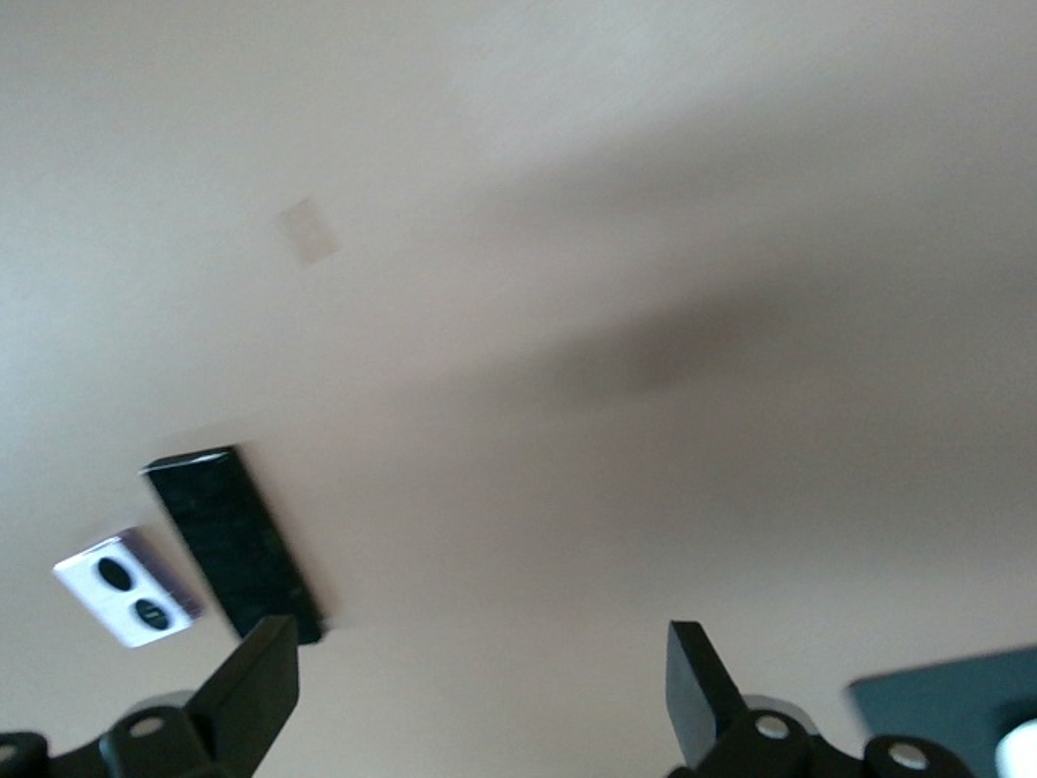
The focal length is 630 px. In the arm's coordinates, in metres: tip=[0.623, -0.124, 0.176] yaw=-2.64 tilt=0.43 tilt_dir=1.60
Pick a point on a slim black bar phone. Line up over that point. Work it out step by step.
Slim black bar phone: pixel (234, 542)
Where the gripper would land: (574, 354)
Gap right in the image ≈ -0.227 m
Gap up in the image ≈ -0.144 m
Image right, in the arm's axes = (cos(yaw), sin(yaw)) = (cos(-2.64), sin(-2.64)) = (-0.877, -0.481)
Image up, in the arm's axes = (-sin(yaw), cos(yaw)) = (0.481, -0.877)
Move = gap right * image right + gap up * image up = -0.227 * (-0.877, -0.481) + (-0.144) * (0.481, -0.877) = (0.130, 0.235) m
Target = tip + move = (0.623, -0.124) + (0.130, 0.235) = (0.753, 0.111) m
Distance to move = sqrt(0.130^2 + 0.235^2) = 0.269 m
Already lined up (within 0.02 m)? 0.269 >= 0.02, so no
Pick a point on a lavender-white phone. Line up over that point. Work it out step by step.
Lavender-white phone: pixel (130, 590)
Where the gripper would land: (574, 354)
Gap right in the image ≈ -0.322 m
Gap up in the image ≈ -0.198 m
Image right, in the arm's axes = (cos(yaw), sin(yaw)) = (cos(-2.64), sin(-2.64)) = (-0.877, -0.481)
Image up, in the arm's axes = (-sin(yaw), cos(yaw)) = (0.481, -0.877)
Move = gap right * image right + gap up * image up = -0.322 * (-0.877, -0.481) + (-0.198) * (0.481, -0.877) = (0.187, 0.329) m
Target = tip + move = (0.623, -0.124) + (0.187, 0.329) = (0.810, 0.205) m
Distance to move = sqrt(0.187^2 + 0.329^2) = 0.378 m
Already lined up (within 0.02 m)? 0.378 >= 0.02, so no
